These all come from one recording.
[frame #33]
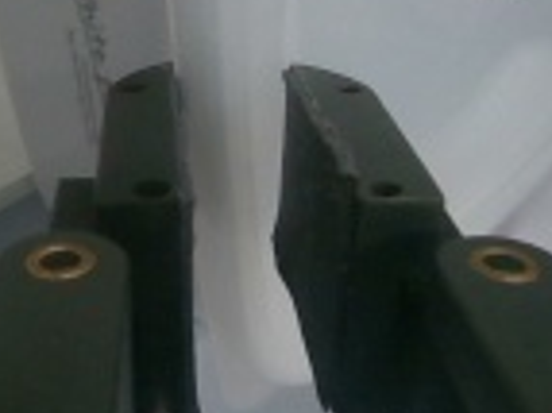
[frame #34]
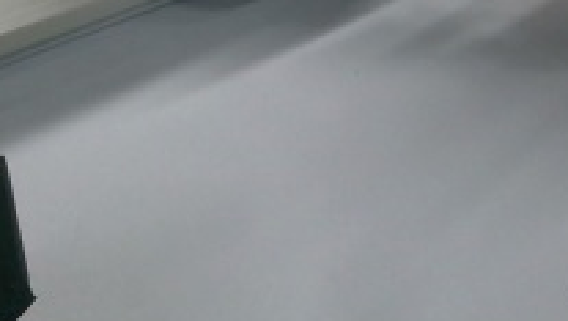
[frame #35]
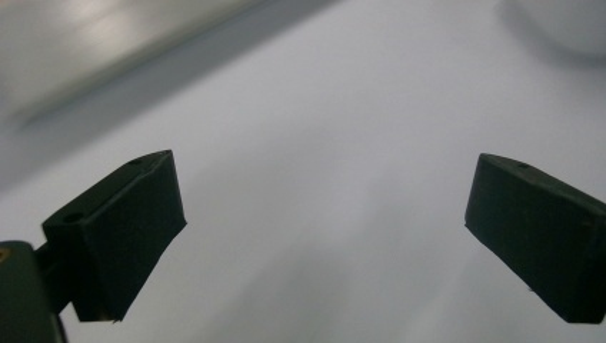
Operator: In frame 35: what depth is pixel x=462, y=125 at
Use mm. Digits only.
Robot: 179
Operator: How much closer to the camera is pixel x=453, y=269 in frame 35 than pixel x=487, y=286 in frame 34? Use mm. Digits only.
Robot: 51
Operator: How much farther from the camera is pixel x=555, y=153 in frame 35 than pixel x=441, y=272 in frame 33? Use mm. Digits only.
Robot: 87
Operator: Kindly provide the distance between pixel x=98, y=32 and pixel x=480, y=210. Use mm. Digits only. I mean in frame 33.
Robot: 123
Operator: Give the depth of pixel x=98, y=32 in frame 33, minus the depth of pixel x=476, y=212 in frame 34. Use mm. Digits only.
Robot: -86
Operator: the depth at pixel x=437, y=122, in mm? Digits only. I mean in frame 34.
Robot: 240
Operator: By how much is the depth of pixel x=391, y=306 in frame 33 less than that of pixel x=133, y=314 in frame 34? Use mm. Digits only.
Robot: 82
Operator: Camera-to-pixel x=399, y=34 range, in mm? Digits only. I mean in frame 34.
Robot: 282
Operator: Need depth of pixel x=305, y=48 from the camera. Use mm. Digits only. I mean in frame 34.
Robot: 268
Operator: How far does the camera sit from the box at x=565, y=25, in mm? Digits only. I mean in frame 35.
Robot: 226
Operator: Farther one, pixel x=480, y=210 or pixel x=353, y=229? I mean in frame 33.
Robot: pixel x=480, y=210
